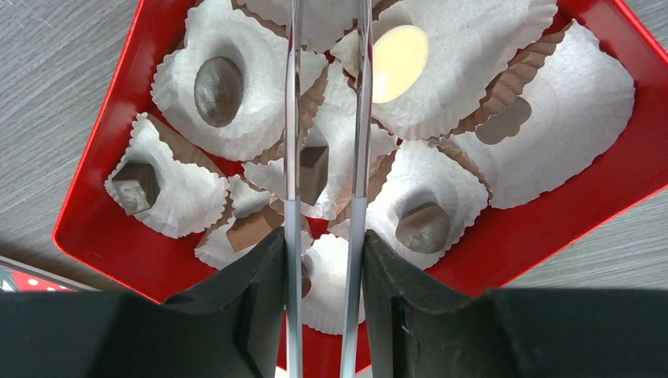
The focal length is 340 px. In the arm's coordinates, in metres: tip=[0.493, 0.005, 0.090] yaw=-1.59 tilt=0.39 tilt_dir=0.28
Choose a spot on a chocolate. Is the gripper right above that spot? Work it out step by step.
Chocolate: at (219, 79)
Where the gripper would land: (338, 168)
Error right in the picture ≈ -0.059 m
Error up in the picture ≈ 0.056 m
Picture right, in the arm's axes = (cos(yaw), sin(yaw)) = (cos(-1.59), sin(-1.59)) = (-0.019, -1.000)
Picture up, in the arm's axes = (-sin(yaw), cos(yaw)) = (1.000, -0.019)
Move = error right × picture right + error up × picture up = -0.059 × (-0.019, -1.000) + 0.056 × (1.000, -0.019) = (0.057, 0.058) m
Goal = tip + move = (0.493, 0.005) + (0.057, 0.058) = (0.550, 0.063) m
Length of the move = √(0.057² + 0.058²) = 0.081 m
Lined up (within 0.02 m)? 0.081 ≥ 0.02, so no
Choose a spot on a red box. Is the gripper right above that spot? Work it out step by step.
Red box: at (513, 238)
Where the gripper would land: (338, 168)
Error right in the picture ≈ 0.095 m
Error up in the picture ≈ -0.018 m
Picture right, in the arm's axes = (cos(yaw), sin(yaw)) = (cos(-1.59), sin(-1.59)) = (-0.019, -1.000)
Picture up, in the arm's axes = (-sin(yaw), cos(yaw)) = (1.000, -0.019)
Move = error right × picture right + error up × picture up = 0.095 × (-0.019, -1.000) + (-0.018) × (1.000, -0.019) = (-0.020, -0.095) m
Goal = tip + move = (0.493, 0.005) + (-0.020, -0.095) = (0.473, -0.090) m
Length of the move = √((-0.020)² + (-0.095)²) = 0.097 m
Lined up (within 0.02 m)? 0.097 ≥ 0.02, so no
